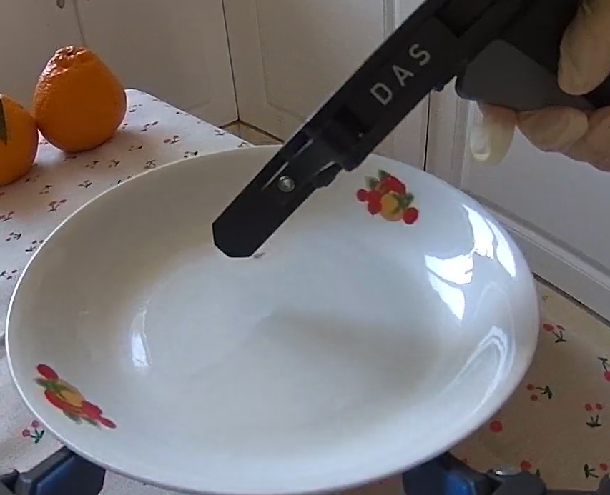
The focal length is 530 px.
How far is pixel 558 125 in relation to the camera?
0.18 m

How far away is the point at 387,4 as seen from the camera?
889 mm

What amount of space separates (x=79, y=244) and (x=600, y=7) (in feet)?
0.70

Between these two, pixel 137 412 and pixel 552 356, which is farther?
pixel 552 356

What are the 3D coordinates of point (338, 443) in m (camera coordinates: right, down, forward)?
(0.010, 0.055, 0.144)

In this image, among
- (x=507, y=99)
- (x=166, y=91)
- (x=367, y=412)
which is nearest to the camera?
(x=367, y=412)

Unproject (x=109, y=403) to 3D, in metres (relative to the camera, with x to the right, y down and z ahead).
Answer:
(-0.057, 0.045, 0.144)

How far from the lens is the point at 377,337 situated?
7.40 inches

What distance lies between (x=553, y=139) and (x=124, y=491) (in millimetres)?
220

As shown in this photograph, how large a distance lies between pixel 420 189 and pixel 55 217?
0.862 feet

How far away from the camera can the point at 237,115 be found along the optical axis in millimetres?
1475

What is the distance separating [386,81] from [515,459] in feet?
0.51

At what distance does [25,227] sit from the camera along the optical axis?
1.143 feet

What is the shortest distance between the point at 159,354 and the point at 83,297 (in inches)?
1.40

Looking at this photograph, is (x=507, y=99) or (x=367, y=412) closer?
(x=367, y=412)

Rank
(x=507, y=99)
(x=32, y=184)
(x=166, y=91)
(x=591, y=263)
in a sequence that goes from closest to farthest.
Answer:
(x=507, y=99)
(x=32, y=184)
(x=591, y=263)
(x=166, y=91)

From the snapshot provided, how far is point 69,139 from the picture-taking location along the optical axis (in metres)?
0.42

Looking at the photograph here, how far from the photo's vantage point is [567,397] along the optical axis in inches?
8.57

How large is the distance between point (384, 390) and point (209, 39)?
1.30m

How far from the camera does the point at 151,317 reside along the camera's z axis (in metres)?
0.18

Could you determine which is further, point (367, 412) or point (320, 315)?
point (320, 315)

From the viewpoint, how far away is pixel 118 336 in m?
0.17

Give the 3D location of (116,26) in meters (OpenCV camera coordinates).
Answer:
(-0.420, -0.525, 1.111)
